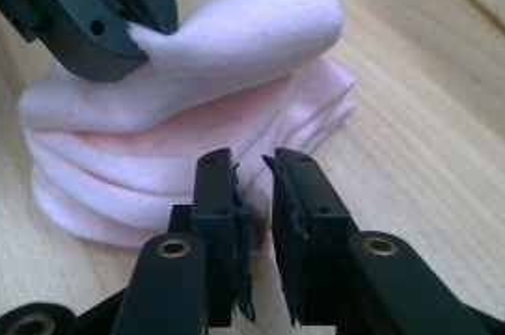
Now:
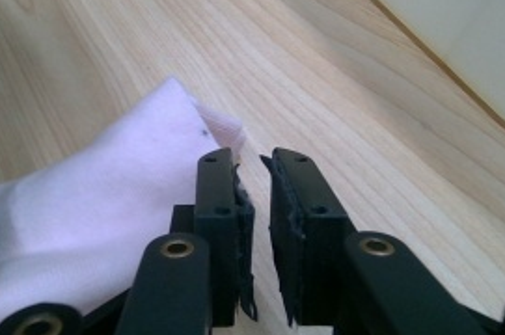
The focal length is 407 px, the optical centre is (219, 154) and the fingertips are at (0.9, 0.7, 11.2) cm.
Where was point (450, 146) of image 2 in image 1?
[500, 99]
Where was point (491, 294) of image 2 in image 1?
out of view
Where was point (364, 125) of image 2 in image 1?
[411, 78]
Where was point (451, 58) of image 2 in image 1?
[504, 10]
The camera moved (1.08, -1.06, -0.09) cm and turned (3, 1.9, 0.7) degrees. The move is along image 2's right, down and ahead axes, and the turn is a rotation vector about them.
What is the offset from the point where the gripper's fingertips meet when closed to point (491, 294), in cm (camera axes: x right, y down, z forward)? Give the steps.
Same point in image 1: out of view, so can't triangulate
Depth ~ 12.5 cm
Right of the camera ~ 8.5 cm
Down from the camera ~ 4.4 cm
Offset = (right, down, depth) - fingertips = (8.5, 4.4, 12.5) - (0.9, 0.7, 11.2) = (7.6, 3.7, 1.3) cm
If I closed now, would that point be between the fingertips? no
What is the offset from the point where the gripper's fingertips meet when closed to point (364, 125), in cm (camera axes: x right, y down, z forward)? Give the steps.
Same point in image 1: (411, 78)
Lens distortion: small
With the camera's turn undone = (411, 78) rotated by (-3, -1.9, -0.7) degrees = (392, 99)
Shift in x = 392 - 364 = 28 px
Pixels from centre = 392 - 219 = 173 px
Depth = (focal length * move right - pixels from centre * move ahead) / shift = (407 * 1.08 - 173 * (-0.09)) / 28 = (439.56 - (-15.57)) / 28 = 455.13 / 28 = 16.3 cm
Right of the camera = (x - centre x) * depth / focal length = (364 - 219) * 16.3 / 407 = 5.8 cm
Down from the camera = (y - centre y) * depth / focal length = (125 - 154) * 16.3 / 407 = -1.2 cm
Offset = (right, down, depth) - fingertips = (5.8, -1.2, 16.3) - (0.9, 0.7, 11.2) = (4.9, -1.9, 5.1) cm
If I closed now, would that point be between the fingertips? no
